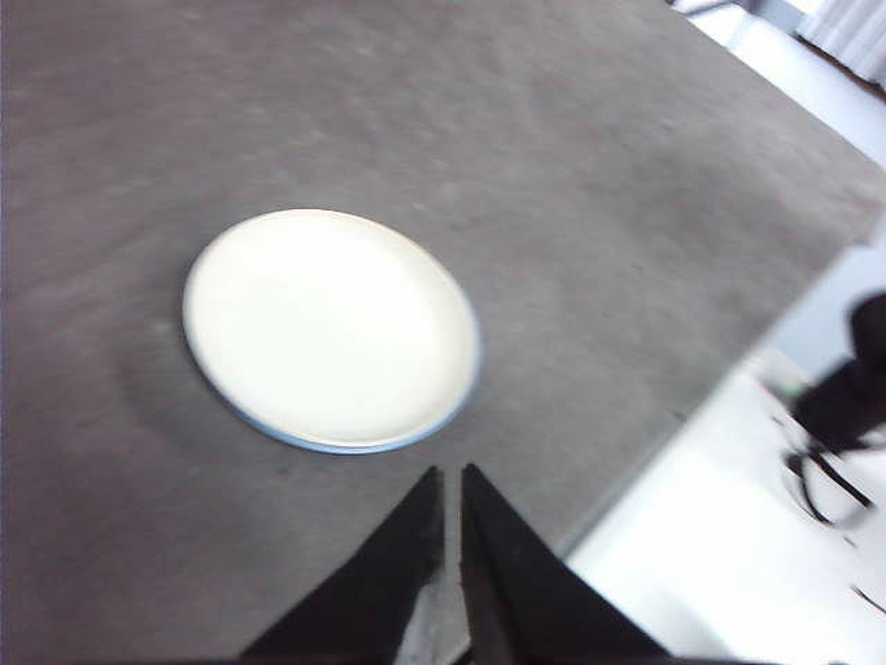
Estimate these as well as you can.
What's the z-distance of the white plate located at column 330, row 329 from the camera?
18.6 in
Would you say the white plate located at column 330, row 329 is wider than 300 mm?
no
